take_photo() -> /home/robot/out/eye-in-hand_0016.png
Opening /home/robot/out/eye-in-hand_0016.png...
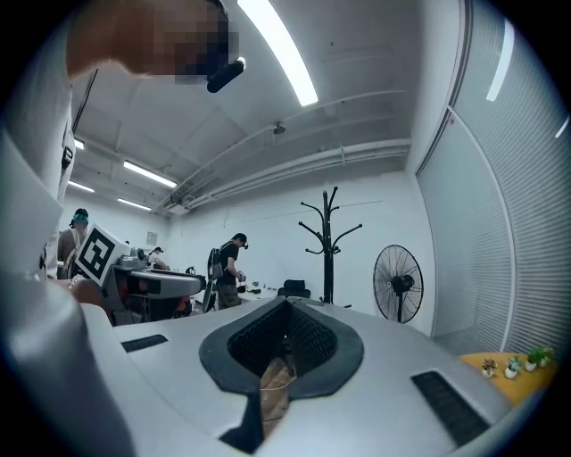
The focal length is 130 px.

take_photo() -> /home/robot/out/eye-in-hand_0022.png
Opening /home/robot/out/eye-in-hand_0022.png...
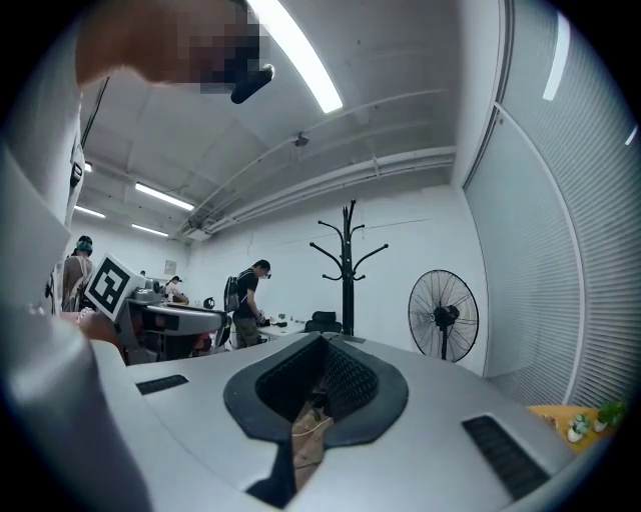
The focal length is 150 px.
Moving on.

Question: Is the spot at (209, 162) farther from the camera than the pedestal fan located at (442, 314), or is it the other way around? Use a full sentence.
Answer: Seen from the camera, of the spot at (209, 162) and the pedestal fan located at (442, 314) the further one is the spot at (209, 162).

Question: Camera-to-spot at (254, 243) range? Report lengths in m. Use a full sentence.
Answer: In this image, the depth of the spot at (254, 243) is roughly 3.08 metres.

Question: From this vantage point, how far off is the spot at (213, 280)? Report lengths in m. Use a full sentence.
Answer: The estimated depth of the spot at (213, 280) from the camera is 3.62 metres.

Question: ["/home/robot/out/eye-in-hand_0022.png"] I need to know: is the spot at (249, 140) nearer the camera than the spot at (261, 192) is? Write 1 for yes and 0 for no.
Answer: 1

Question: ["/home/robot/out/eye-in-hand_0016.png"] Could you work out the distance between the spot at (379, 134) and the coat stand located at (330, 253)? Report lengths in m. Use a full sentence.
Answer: The Euclidean distance from the spot at (379, 134) to the coat stand located at (330, 253) measures 2.39 metres.

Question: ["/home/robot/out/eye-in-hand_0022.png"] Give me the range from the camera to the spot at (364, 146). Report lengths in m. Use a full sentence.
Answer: The spot at (364, 146) lies at roughly 2.04 metres from the camera.

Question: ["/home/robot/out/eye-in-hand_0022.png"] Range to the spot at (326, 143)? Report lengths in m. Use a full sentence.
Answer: From the lens, the spot at (326, 143) is about 2.01 metres away.

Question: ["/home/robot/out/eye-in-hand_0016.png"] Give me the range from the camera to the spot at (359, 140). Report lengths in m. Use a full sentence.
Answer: The camera sees the spot at (359, 140) at a depth of 1.88 metres.

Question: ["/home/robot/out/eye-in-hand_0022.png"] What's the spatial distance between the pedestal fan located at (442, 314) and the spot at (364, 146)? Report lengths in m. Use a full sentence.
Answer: The direct distance between the pedestal fan located at (442, 314) and the spot at (364, 146) works out to 2.47 metres.

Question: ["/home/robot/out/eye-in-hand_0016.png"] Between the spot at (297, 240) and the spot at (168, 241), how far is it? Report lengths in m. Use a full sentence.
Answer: The spot at (168, 241) and the spot at (297, 240) sit about 5.91 metres from each other.

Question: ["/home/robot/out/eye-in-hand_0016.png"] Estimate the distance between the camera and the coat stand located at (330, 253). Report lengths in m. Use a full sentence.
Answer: The z-distance from the camera to the coat stand located at (330, 253) is 0.74 metres.

